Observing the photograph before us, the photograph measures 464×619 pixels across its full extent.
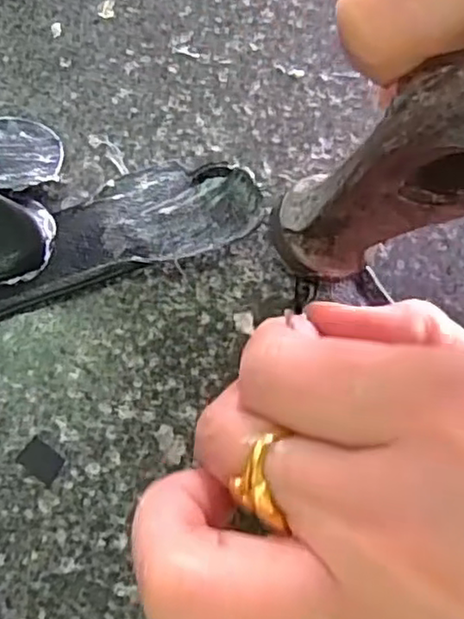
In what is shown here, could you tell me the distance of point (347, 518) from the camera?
0.399ft

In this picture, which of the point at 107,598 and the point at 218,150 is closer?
the point at 107,598

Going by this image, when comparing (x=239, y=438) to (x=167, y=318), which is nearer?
(x=239, y=438)

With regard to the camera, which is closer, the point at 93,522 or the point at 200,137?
the point at 93,522

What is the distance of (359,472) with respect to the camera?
0.403ft

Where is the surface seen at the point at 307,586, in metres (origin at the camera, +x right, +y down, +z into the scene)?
(0.012, 0.047, 0.121)

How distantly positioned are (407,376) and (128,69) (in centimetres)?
13.2

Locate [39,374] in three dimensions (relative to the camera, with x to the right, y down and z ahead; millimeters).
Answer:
(-52, 17, 170)

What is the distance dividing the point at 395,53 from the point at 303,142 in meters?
0.082

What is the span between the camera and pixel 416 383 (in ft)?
0.390

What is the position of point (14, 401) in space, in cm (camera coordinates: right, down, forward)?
(-5.8, 2.4, 16.8)

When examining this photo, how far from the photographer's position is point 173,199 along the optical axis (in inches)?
7.04

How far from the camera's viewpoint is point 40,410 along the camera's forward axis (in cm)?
16.8

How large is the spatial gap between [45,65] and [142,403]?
0.361 ft

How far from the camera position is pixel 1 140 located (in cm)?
18.0

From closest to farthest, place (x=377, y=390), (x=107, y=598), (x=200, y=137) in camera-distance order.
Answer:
(x=377, y=390)
(x=107, y=598)
(x=200, y=137)

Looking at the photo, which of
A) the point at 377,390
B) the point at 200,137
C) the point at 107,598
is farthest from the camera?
the point at 200,137

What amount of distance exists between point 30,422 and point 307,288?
0.084 metres

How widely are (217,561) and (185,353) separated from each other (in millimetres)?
67

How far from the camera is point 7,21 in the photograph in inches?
7.54

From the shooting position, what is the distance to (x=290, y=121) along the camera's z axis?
198 millimetres

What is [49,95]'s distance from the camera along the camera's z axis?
0.616ft

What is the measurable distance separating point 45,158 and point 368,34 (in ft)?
0.337
